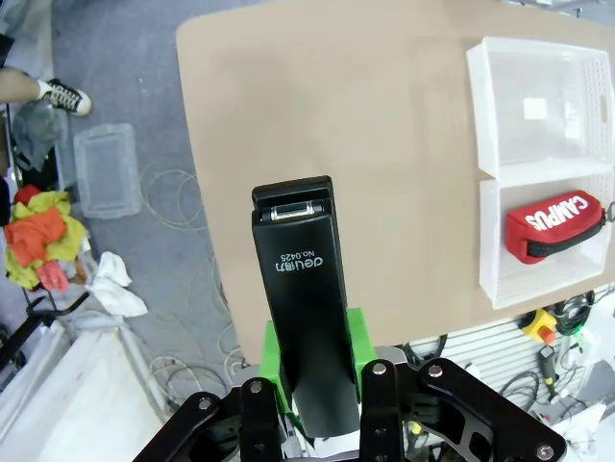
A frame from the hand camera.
[request] 21 centimetres — is the black stapler at (303, 289) closer than that to the camera? (Y/N)
[reply] Y
[request] Need depth of the point at (449, 168) from the camera.
[reply] 51.2 centimetres
[request] camera to the point at (363, 120) distance pls
[reply] 48.3 centimetres
[request] Estimate depth: the point at (532, 426).
[reply] 7.0 centimetres
[request] please estimate depth for the point at (228, 45)
[reply] 43.6 centimetres
[request] distance camera the point at (125, 292)
[reply] 153.5 centimetres
